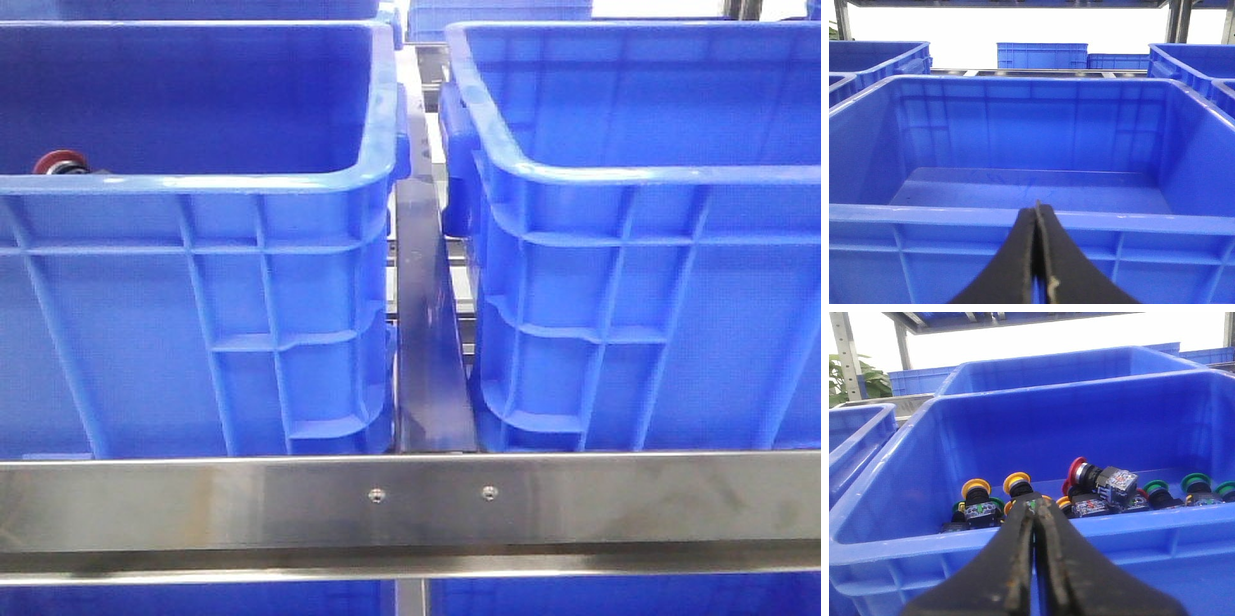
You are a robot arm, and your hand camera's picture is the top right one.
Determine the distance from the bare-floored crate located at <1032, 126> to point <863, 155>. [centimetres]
23.9 cm
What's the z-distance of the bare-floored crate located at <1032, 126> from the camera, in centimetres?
49.7 cm
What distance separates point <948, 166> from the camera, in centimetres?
53.6 cm
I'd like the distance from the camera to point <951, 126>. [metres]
0.501 m
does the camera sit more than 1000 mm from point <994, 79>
No
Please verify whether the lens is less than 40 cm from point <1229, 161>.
Yes
